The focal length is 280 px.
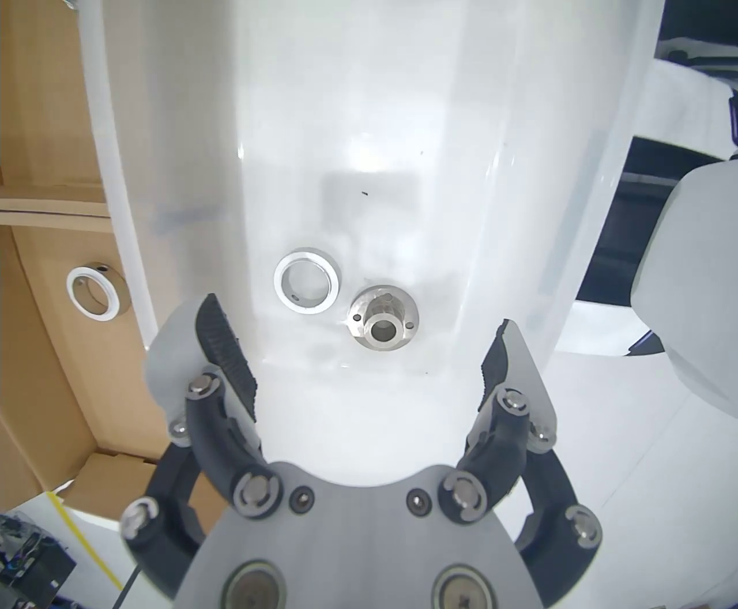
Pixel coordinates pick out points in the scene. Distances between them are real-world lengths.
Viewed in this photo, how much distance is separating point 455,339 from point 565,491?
0.167m

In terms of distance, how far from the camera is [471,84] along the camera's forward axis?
16.0 centimetres

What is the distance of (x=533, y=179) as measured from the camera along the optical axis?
0.586 ft

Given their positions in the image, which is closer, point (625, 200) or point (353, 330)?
point (353, 330)

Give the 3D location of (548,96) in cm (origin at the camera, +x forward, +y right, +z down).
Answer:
(15.9, 11.6, -13.1)

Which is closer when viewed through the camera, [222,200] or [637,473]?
[222,200]

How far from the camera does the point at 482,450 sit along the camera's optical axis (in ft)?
0.233

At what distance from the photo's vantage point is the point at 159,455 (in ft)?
1.037

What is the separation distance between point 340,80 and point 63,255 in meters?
0.268

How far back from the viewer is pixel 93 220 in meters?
0.141

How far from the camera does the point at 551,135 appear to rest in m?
0.167

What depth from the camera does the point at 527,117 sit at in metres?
0.165

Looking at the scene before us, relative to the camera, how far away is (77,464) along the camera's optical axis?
30.4cm

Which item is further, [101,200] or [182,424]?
[101,200]

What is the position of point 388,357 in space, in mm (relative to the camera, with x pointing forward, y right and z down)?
(242, 25, 42)

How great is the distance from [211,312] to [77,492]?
0.393 metres

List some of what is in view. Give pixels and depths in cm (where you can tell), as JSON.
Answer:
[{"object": "ring", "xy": [278, 282]}, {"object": "clear tray", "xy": [375, 116]}, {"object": "brushed-metal plate", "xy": [358, 536], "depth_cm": 5.2}]

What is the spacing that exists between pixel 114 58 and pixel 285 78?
0.323 ft
